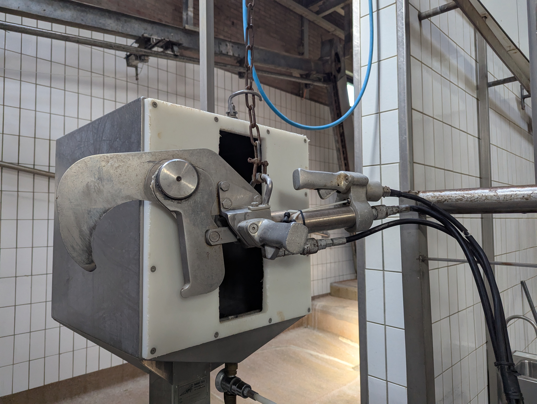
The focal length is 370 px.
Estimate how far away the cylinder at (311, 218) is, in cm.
84.4
